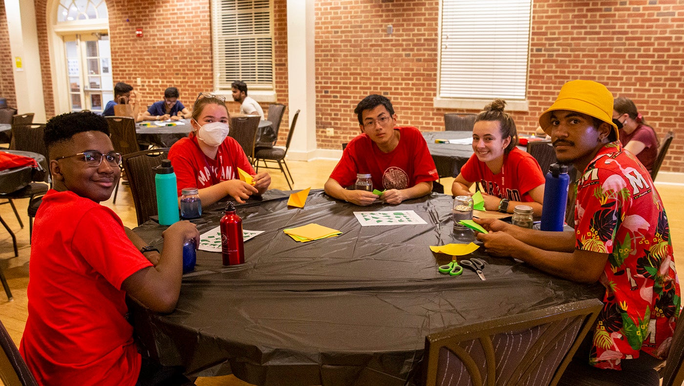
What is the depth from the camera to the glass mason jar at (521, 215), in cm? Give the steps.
Edge pixels: (522, 205), (522, 227)
Real span across the line of sight ≈ 8.6 cm
Apparent span = 227 - 205 = 22 px
Focal length ≈ 490 px
Distance from the camera = focal length × real span / apparent span = 490 × 8.6 / 22 = 191.5 cm
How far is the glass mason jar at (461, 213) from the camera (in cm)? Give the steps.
Edge pixels: (462, 195), (462, 230)
Real span across the line of sight ≈ 14.5 cm
Apparent span = 230 - 195 = 35 px
Distance from the camera = focal length × real span / apparent span = 490 × 14.5 / 35 = 203.0 cm
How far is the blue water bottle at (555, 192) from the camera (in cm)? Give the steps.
Edge pixels: (558, 163), (551, 231)
Real span across the line of sight ≈ 25.5 cm
Apparent span = √((558 - 551)² + (231 - 163)²) = 68 px
Distance from the camera = focal length × real span / apparent span = 490 × 25.5 / 68 = 183.8 cm
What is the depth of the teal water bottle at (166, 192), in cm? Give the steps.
Edge pixels: (163, 159), (170, 225)
Real span across the line of sight ≈ 26.1 cm
Apparent span = √((170 - 163)² + (225 - 159)²) = 66 px
Distance from the camera = focal length × real span / apparent span = 490 × 26.1 / 66 = 193.8 cm
